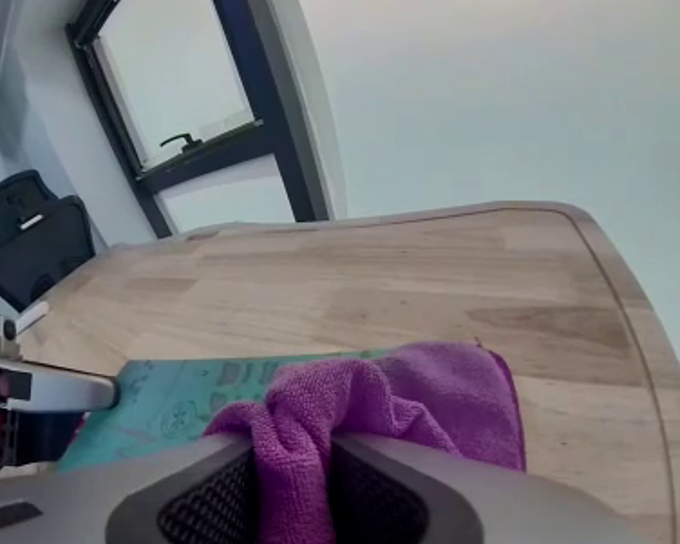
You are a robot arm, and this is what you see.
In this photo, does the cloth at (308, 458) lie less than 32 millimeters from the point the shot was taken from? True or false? false
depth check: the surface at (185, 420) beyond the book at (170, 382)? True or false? false
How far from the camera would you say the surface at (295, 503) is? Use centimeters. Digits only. 7.2
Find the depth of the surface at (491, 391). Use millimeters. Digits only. 118
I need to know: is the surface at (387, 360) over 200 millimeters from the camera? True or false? false
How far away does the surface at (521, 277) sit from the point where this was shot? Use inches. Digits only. 8.7
